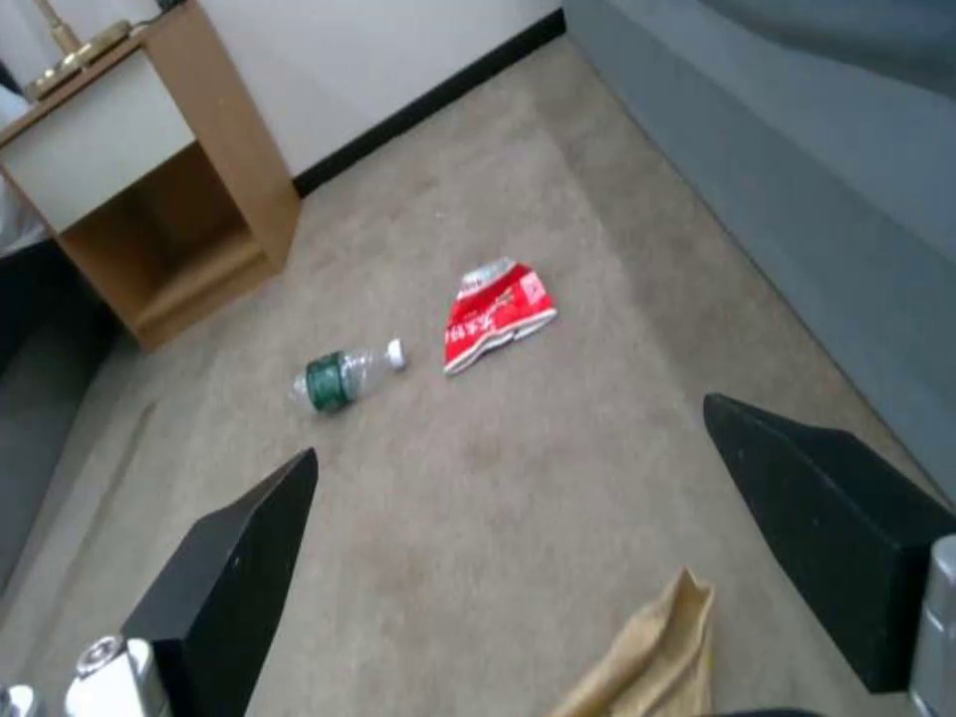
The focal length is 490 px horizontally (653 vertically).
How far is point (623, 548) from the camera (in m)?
0.446
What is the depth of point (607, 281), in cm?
66.1
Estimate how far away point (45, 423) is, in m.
1.076
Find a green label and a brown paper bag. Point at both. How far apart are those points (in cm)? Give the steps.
Green label: pixel (324, 376), depth ~ 71.0 cm
Brown paper bag: pixel (655, 668), depth ~ 34.1 cm
Gap in the image plane ~ 37.4 cm
Depth gap = 71.0 - 34.1 = 36.9 cm
Straight-line distance = sqrt(gap in the image plane**2 + depth gap**2) = sqrt(37.4**2 + 36.9**2) = 52.5 cm
